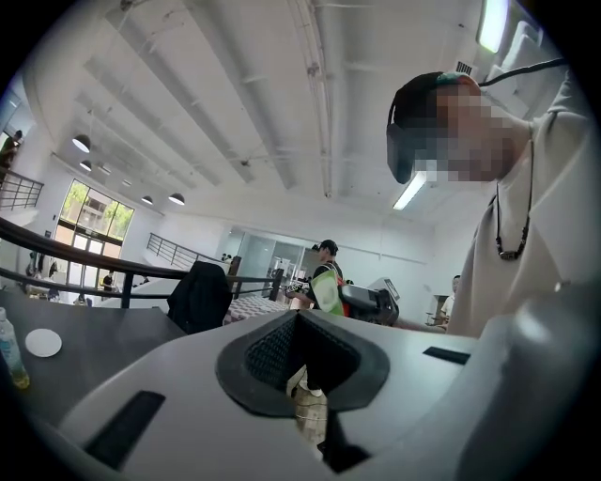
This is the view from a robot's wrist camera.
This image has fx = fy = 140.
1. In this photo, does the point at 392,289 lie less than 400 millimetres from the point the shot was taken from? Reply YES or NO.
YES
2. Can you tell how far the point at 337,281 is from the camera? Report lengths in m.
Somewhere near 0.239 metres.
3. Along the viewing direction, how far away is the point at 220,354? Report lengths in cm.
5.3 centimetres, roughly.
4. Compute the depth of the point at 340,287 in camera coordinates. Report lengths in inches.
I'd estimate 9.0 inches.
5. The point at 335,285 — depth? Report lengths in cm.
I'd say 23.5 centimetres.
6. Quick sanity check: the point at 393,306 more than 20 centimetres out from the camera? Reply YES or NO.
YES
